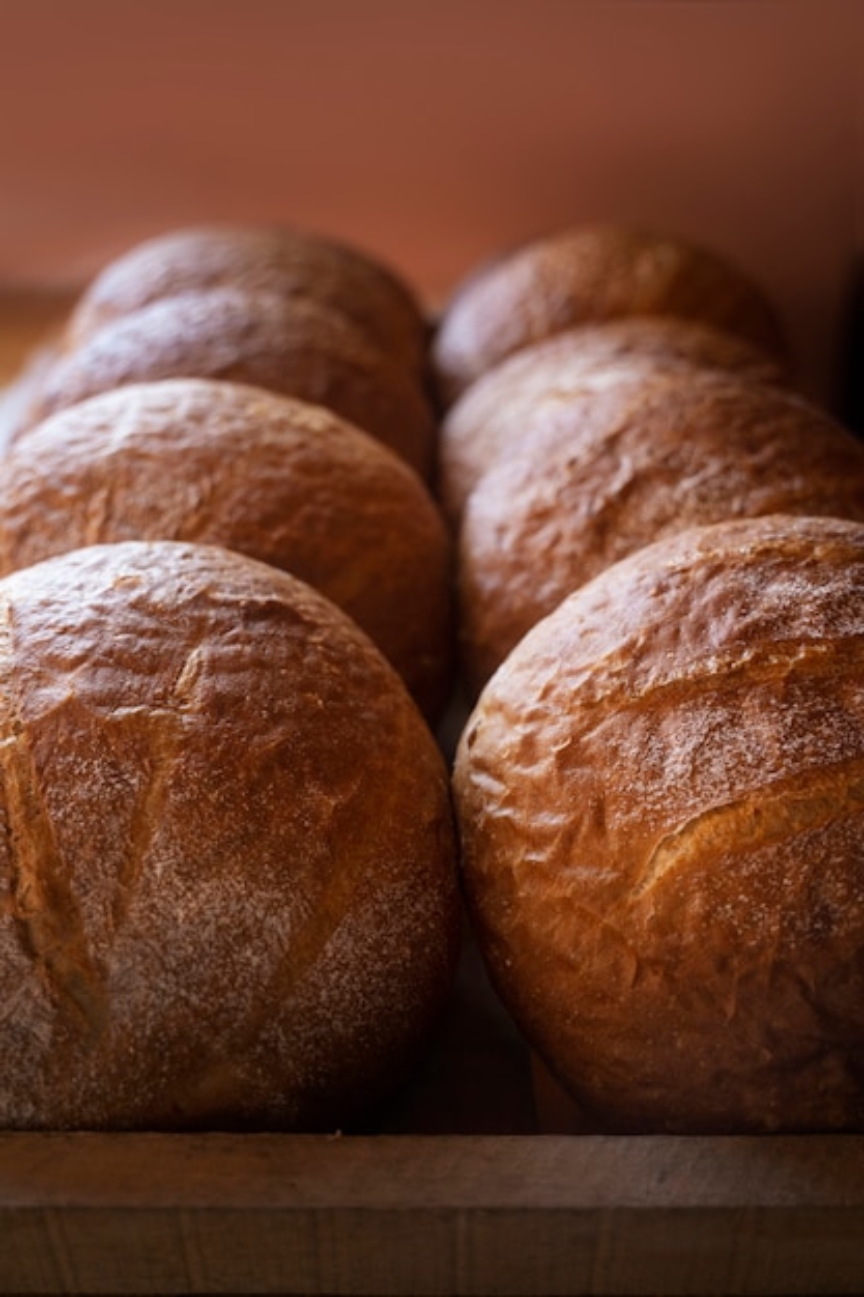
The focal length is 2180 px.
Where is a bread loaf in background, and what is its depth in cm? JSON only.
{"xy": [251, 357], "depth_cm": 124.9}
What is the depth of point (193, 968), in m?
0.90
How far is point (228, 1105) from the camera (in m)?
0.91
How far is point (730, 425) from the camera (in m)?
1.12
